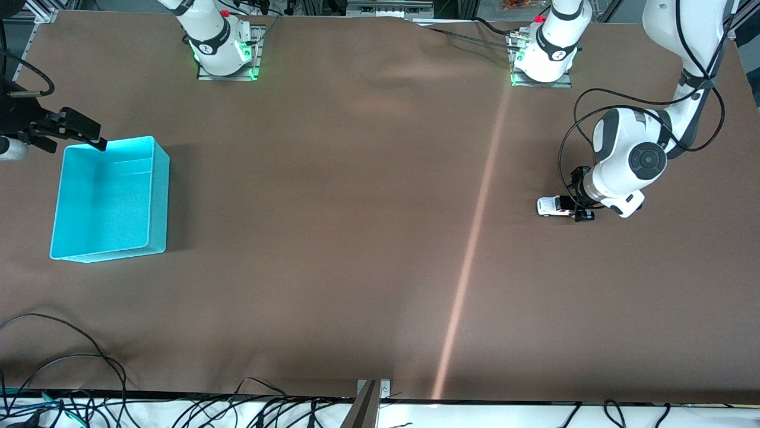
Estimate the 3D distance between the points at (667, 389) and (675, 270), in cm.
31.2
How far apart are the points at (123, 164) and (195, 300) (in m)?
0.48
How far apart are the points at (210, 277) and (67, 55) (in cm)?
93.6
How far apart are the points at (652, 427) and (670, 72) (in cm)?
106.5
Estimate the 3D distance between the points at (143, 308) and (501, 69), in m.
1.27
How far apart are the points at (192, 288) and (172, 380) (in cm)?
22.7
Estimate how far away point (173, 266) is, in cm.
105.8
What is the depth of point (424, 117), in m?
1.21
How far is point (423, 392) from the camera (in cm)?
95.7
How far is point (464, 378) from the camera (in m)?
0.97
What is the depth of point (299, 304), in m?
1.03
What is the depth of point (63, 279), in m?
1.05
